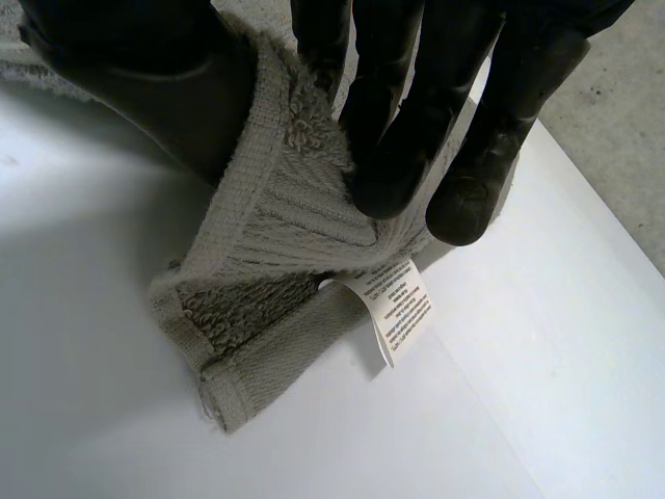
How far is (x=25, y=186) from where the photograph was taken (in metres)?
0.116

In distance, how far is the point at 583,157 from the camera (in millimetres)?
593

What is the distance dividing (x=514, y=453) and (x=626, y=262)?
1.311ft

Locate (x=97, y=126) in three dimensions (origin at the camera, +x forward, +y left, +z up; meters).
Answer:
(0.140, 0.080, 0.041)

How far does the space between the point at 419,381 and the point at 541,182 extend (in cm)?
34.8

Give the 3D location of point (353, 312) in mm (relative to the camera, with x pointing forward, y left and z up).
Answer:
(146, -9, -24)

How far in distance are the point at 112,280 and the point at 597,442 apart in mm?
255

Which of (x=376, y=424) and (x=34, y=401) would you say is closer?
(x=34, y=401)

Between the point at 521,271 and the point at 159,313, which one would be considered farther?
the point at 521,271

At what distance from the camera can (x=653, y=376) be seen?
1.064 ft

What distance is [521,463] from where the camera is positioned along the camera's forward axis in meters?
0.177

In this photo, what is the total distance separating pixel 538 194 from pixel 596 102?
28.2 centimetres

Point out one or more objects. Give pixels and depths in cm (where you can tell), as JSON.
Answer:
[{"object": "grey floor", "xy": [613, 146], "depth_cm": 56.8}, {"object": "white label", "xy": [400, 306]}]

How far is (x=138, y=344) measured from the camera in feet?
0.370

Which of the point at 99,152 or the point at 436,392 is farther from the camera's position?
the point at 436,392

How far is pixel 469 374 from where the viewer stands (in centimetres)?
18.7

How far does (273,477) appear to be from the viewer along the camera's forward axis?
0.115 metres

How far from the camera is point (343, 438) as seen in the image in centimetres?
13.3
